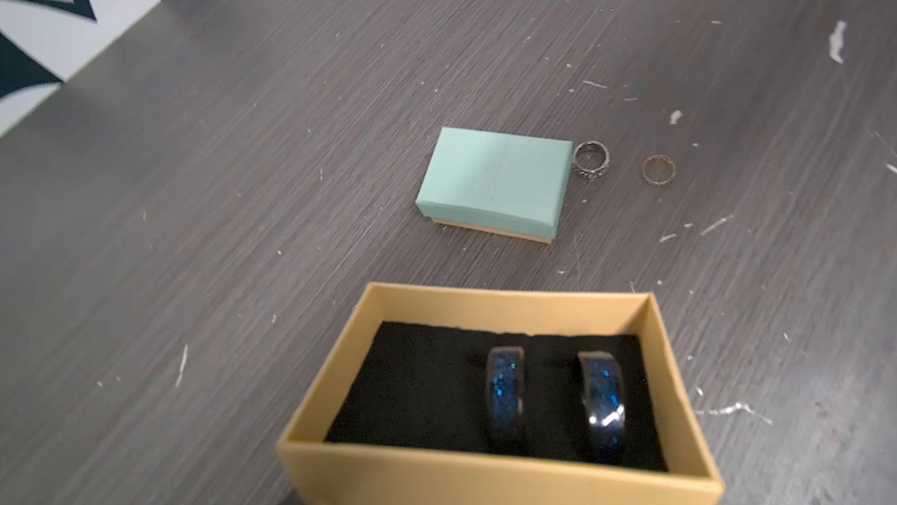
Check the length of the closed mint box. Use cm. Answer in a sentence.
It's about 8.1 cm long.
How wide does the hand have to open to take the closed mint box (cm)? Tell me briefly.
The closed mint box: about 5.5 cm.
Please tell me the depth of the closed mint box as seen from the camera. Use cm. Tell me briefly.
Estimated at 22.6 cm.
